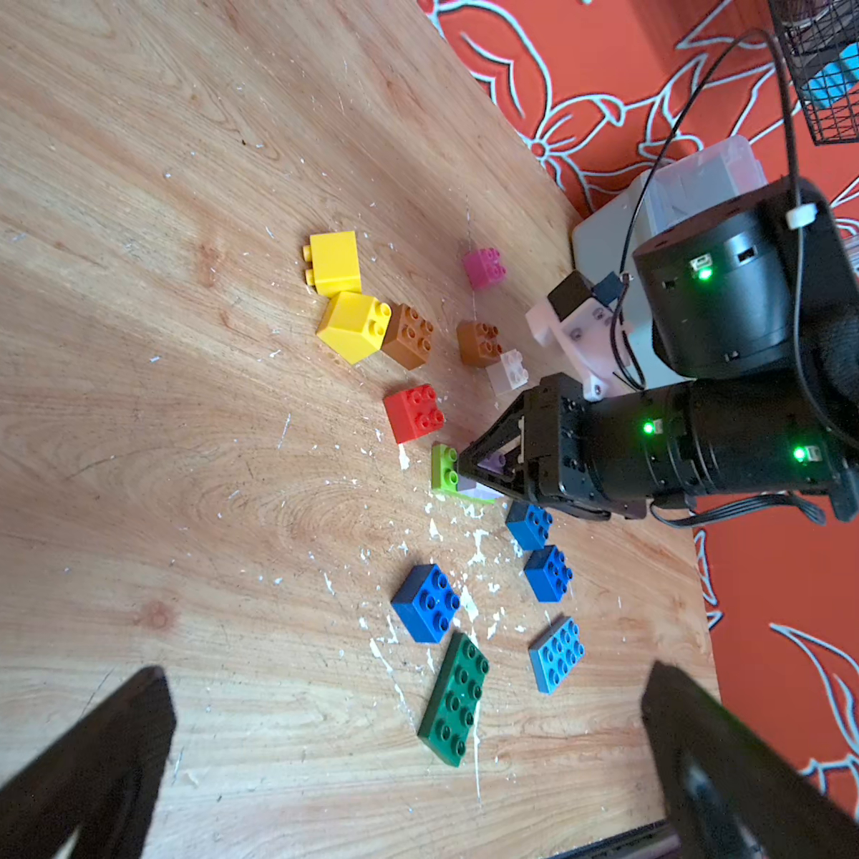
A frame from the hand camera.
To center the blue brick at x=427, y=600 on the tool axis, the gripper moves 0.016 m to the right and 0.145 m down.
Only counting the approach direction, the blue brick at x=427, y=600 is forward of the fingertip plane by 0.158 m.
